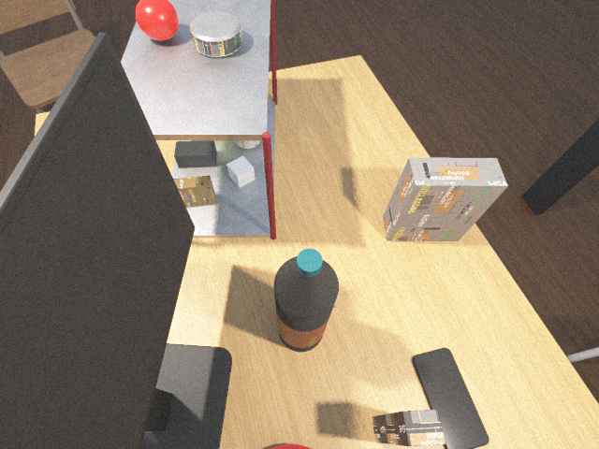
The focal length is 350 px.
> Give me the depth of the phone at x=450, y=399. Give it in millimeters. Number only.
606
> Which one's further back, the box at x=196, y=190 or pixel x=521, y=172?
pixel x=521, y=172
> From the camera, how far is pixel x=44, y=373, in millimeters? Number only.
266
> So how far away from us is pixel x=1, y=177 in this picture, in millimeters? Number only.
1852
